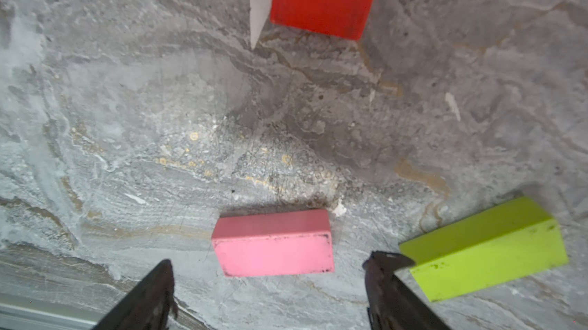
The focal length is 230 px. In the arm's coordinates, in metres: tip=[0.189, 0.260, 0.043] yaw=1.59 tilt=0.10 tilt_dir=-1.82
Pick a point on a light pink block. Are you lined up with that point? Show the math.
Light pink block: pixel (276, 244)
Where the gripper would land: (276, 239)
Offset right in the image ~ 0.000 m
Offset up in the image ~ -0.003 m
Image right, in the arm's axes = (cos(yaw), sin(yaw)) = (cos(1.59), sin(1.59)) = (-0.019, 1.000)
Image up, in the arm's axes = (-sin(yaw), cos(yaw)) = (-1.000, -0.019)
Move = offset right * image right + offset up * image up = 0.000 * (-0.019, 1.000) + (-0.003) * (-1.000, -0.019) = (0.003, 0.000) m
Goal = tip + move = (0.189, 0.260) + (0.003, 0.000) = (0.192, 0.260) m
Length of the move = sqrt(0.003**2 + 0.000**2) = 0.003 m
Lined up (within 0.02 m)? 0.003 < 0.02, so yes
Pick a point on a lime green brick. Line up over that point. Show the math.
Lime green brick: pixel (505, 244)
Where the gripper would land: (276, 239)
Offset right in the image ~ 0.099 m
Offset up in the image ~ 0.006 m (measured parallel to the ground, though from here the point appears below the landing spot)
Image right, in the arm's axes = (cos(yaw), sin(yaw)) = (cos(1.59), sin(1.59)) = (-0.019, 1.000)
Image up, in the arm's axes = (-sin(yaw), cos(yaw)) = (-1.000, -0.019)
Move = offset right * image right + offset up * image up = 0.099 * (-0.019, 1.000) + 0.006 * (-1.000, -0.019) = (-0.008, 0.099) m
Goal = tip + move = (0.189, 0.260) + (-0.008, 0.099) = (0.181, 0.359) m
Length of the move = sqrt((-0.008)**2 + 0.099**2) = 0.099 m
Lined up to begin with (within 0.02 m)? 0.099 >= 0.02, so no
